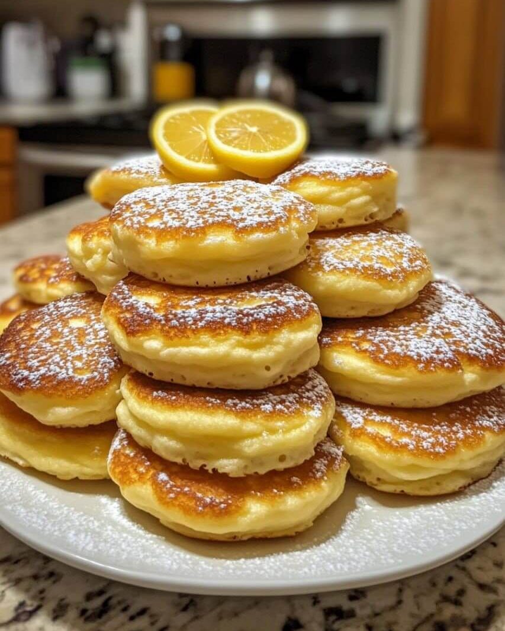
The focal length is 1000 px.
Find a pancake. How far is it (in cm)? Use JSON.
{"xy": [227, 494], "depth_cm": 45.5}
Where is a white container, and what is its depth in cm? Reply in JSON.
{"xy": [87, 78], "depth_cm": 203.7}
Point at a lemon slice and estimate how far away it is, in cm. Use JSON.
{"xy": [257, 138], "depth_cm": 56.5}
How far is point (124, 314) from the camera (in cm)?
47.7
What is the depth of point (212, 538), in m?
0.452
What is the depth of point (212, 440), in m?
0.457
